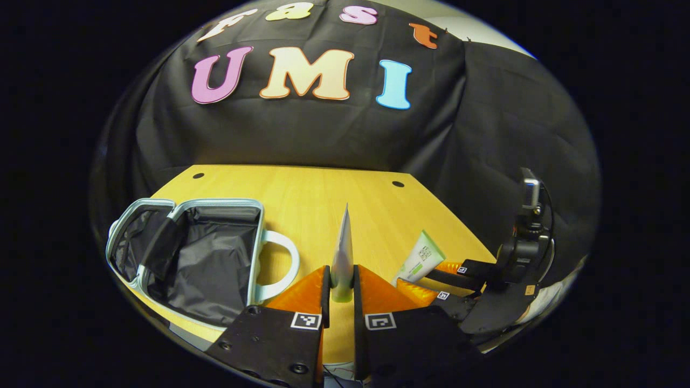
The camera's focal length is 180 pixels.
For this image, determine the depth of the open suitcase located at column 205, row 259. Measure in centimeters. 22.1 centimeters
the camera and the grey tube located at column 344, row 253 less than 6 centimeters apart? Nope
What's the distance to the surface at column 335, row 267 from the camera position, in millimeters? 110 millimeters
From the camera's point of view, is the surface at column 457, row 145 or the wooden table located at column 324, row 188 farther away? The surface at column 457, row 145
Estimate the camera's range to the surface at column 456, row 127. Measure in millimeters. 659 millimeters
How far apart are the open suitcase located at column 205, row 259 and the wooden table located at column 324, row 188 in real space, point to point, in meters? 0.426 meters
